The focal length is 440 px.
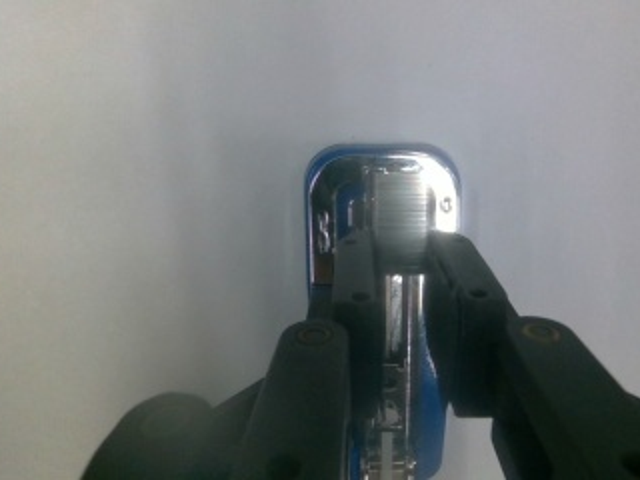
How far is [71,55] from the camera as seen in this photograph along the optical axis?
0.168 meters

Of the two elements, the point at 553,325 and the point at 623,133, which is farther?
the point at 623,133

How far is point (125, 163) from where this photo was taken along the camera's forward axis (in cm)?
17.3

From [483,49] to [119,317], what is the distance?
0.175 meters

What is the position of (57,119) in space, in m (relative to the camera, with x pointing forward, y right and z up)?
(0.172, -0.098, 0.046)

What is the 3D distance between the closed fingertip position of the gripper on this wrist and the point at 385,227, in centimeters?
1.1

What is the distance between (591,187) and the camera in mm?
157

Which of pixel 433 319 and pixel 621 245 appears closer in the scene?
pixel 433 319

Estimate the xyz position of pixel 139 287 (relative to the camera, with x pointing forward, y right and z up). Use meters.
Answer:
(0.180, -0.072, -0.019)

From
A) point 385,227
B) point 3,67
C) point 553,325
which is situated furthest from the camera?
point 3,67

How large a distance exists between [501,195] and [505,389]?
0.109 metres

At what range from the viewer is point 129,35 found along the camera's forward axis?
165 millimetres

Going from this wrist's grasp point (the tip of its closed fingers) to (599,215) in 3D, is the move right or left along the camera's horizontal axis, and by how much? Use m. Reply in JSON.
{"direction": "right", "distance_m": 0.088}

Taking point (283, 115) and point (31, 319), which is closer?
point (283, 115)

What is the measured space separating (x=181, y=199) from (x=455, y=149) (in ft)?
0.349

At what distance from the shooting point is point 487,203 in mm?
162

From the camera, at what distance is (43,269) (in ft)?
0.599

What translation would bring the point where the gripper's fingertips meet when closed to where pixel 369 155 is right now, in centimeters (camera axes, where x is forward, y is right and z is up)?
(3.9, -0.2, 3.6)

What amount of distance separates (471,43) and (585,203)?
0.074 m

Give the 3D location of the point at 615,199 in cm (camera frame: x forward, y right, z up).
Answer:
(15.6, 11.3, 1.6)

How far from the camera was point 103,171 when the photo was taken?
0.174 metres

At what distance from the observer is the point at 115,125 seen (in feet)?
0.560

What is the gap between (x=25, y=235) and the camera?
181 mm

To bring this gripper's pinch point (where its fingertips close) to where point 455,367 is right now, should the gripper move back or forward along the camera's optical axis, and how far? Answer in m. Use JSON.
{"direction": "back", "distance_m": 0.035}

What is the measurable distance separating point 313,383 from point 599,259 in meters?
0.150

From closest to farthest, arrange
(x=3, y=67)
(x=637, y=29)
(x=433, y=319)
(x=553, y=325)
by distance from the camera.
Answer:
(x=553, y=325)
(x=433, y=319)
(x=637, y=29)
(x=3, y=67)

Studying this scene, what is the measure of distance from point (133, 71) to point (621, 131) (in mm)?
183
